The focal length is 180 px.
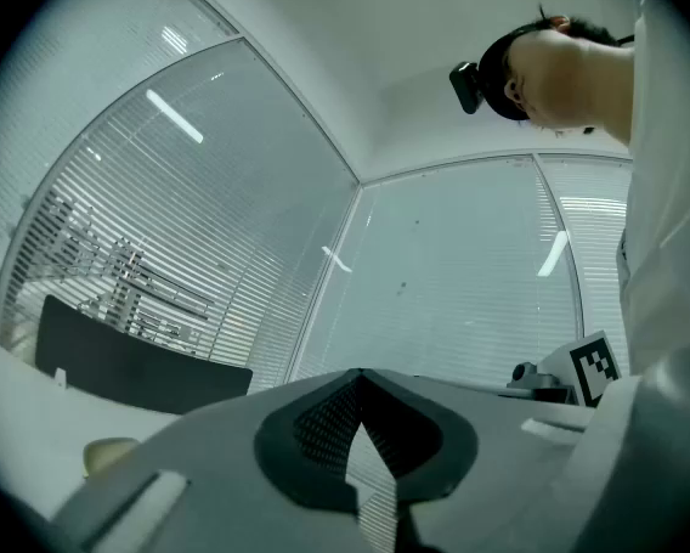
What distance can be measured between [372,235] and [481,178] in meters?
0.770

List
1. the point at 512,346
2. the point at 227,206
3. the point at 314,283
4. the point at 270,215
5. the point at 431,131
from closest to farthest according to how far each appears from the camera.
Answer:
the point at 512,346 → the point at 227,206 → the point at 270,215 → the point at 314,283 → the point at 431,131

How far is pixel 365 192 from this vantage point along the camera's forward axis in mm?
1375

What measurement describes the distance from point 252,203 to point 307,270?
1.489 feet

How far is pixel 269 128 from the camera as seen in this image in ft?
2.592

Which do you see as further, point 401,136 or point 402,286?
point 401,136

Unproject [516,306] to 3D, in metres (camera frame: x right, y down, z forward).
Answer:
(0.663, 0.115, 0.534)

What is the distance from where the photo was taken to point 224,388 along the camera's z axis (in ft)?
2.071

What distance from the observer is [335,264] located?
3.775 ft

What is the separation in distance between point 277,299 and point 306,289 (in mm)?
191

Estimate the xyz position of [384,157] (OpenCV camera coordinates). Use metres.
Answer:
(0.330, -1.053, 1.434)

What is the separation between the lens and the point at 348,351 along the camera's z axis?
834 millimetres

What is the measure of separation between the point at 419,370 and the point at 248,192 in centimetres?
105.5

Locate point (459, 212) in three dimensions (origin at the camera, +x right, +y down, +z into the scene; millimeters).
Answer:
(608, -352, 847)

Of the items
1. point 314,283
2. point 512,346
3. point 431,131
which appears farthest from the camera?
point 431,131

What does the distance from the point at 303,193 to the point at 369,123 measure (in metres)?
1.323

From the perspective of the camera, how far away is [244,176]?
2.407 ft

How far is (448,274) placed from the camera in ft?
2.441

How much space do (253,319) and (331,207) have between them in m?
0.826

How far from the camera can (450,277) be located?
2.407ft

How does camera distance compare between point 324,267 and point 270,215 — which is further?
point 324,267

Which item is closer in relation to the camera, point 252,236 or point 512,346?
point 512,346

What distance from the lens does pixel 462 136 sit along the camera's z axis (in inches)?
42.44
